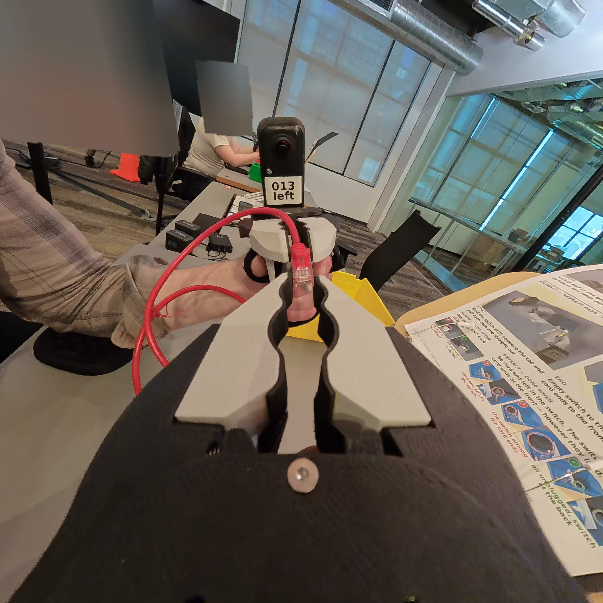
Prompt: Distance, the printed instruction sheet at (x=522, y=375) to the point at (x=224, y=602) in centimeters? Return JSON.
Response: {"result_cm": 37}

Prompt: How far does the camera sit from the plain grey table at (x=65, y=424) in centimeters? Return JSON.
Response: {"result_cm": 30}

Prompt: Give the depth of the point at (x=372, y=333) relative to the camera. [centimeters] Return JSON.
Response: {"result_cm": 9}

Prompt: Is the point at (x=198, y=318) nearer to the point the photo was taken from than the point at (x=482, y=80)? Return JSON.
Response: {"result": true}

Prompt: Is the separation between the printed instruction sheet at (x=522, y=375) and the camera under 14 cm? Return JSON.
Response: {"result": false}

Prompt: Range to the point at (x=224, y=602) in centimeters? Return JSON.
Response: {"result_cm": 4}

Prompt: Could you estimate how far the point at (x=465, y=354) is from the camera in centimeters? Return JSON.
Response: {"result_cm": 34}

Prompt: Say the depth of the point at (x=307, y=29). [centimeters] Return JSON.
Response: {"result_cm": 381}

